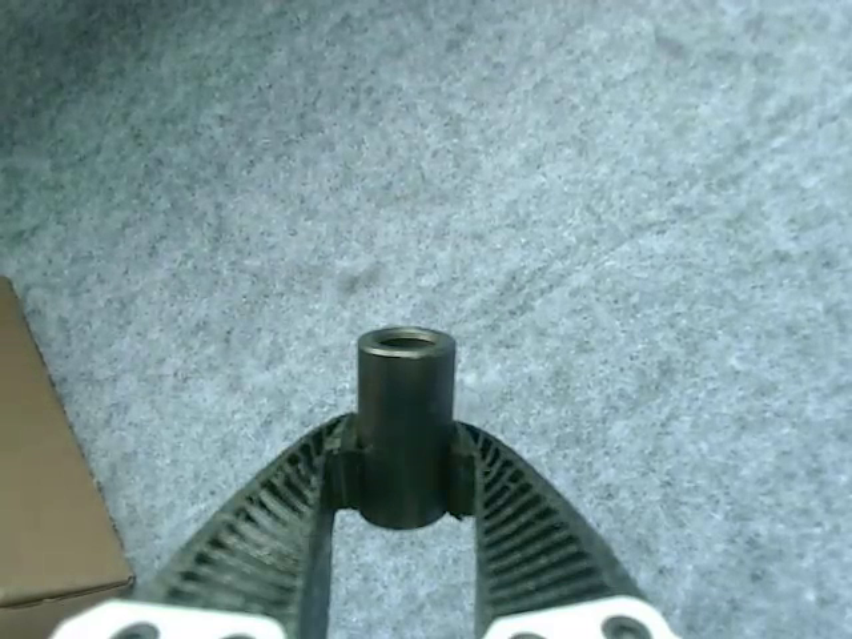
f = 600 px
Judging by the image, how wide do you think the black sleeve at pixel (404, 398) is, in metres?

Around 0.019 m across.

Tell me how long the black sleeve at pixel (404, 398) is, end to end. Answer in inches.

1.6 in or so.

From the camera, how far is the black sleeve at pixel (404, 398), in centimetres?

11.1 cm or so.

